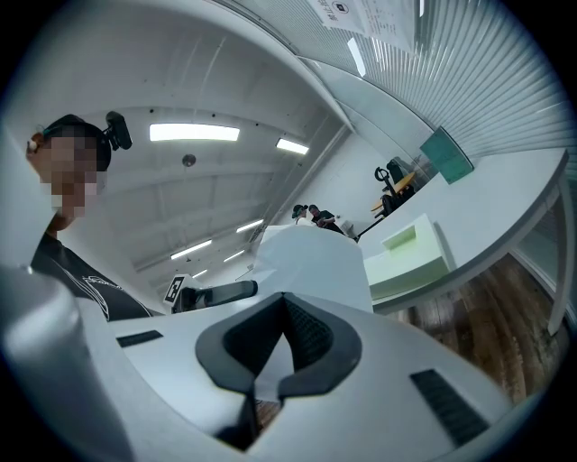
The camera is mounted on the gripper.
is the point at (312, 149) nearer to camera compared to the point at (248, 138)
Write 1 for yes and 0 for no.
0
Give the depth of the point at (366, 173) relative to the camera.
383 centimeters
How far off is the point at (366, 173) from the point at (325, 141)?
164 centimeters
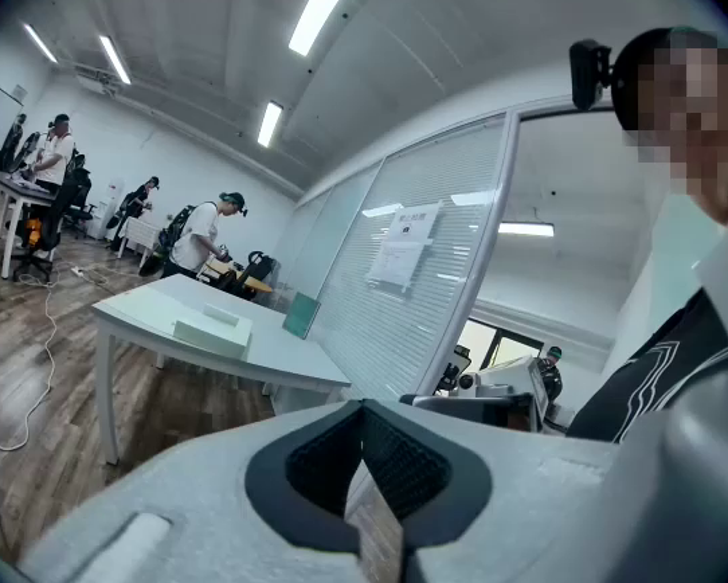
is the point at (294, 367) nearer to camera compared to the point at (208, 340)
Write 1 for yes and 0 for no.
0
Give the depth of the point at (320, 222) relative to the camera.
246 centimeters
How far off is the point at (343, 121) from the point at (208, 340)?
393 centimeters
